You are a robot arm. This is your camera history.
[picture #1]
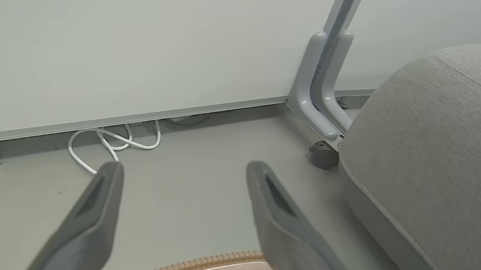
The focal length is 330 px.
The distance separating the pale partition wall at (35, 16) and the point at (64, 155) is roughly 28.4 cm.
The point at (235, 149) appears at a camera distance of 75.9 cm.
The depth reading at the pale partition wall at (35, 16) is 44.6 cm.
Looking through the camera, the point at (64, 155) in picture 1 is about 62.3 cm away.
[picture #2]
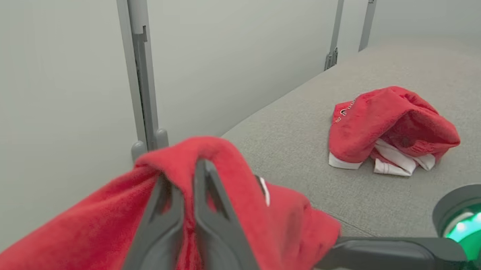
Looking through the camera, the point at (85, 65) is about 60.3 cm away.
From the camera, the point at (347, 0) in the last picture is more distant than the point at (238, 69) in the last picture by 43.7 cm.
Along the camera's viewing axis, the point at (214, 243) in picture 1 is 55.5 cm out.
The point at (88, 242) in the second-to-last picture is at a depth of 7.3 cm.
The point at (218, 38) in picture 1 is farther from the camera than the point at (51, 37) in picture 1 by 15.1 cm.
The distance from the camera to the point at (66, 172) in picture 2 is 63.6 cm.
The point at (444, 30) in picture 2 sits 129.6 cm from the camera.
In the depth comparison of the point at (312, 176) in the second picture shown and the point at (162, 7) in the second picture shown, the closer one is the point at (312, 176) in the second picture shown.
